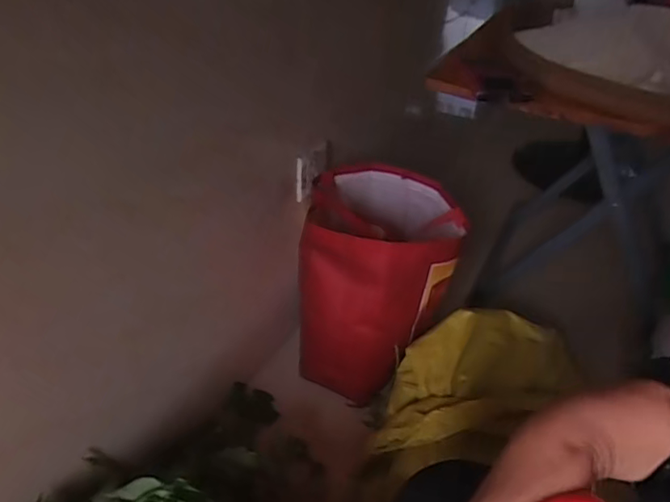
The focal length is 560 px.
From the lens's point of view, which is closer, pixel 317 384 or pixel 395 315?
pixel 395 315

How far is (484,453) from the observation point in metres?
0.858

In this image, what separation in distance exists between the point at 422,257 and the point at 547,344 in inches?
13.74

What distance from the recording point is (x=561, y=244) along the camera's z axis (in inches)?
54.03

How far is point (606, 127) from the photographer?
1.018m

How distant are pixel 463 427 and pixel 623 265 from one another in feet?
2.716

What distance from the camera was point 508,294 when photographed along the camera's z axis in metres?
1.571

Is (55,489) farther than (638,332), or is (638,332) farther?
(638,332)

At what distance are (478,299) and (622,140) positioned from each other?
0.653m

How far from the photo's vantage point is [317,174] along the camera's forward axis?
1162 millimetres

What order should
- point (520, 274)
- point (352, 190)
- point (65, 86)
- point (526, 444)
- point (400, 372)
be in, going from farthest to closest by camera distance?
point (520, 274), point (352, 190), point (400, 372), point (65, 86), point (526, 444)

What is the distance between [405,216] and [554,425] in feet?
3.136

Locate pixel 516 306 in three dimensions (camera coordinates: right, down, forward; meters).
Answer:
(0.522, 0.160, 1.602)

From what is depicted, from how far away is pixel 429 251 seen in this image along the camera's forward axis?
97.9cm

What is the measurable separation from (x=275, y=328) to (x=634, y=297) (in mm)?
982

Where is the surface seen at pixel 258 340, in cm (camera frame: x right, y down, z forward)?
(-17.6, 20.5, 127.5)

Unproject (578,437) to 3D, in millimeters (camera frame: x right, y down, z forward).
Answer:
(135, 103, 307)

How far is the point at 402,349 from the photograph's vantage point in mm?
1112

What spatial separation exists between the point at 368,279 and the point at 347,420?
29.3cm

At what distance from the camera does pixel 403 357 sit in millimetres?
1109

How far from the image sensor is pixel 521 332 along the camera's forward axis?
113.1 cm

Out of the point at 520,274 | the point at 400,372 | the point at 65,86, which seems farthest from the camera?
the point at 520,274

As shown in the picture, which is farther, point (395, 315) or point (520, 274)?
point (520, 274)
